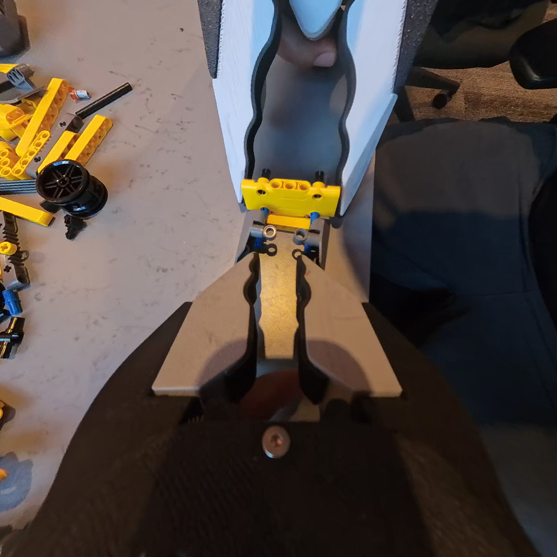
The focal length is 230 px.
Of the point at (173, 136) and the point at (270, 317), the one farther from the camera is the point at (173, 136).
The distance from the camera to the point at (171, 38) is 20 cm.
Looking at the point at (308, 82) and the point at (522, 406), the camera sits closer to the point at (308, 82).
The distance from the camera to the point at (50, 34) comes out to 20 cm.
The point at (254, 177) appears at a camera distance of 17 cm.
Between the point at (308, 82) and the point at (254, 177), the distance is 10 cm.
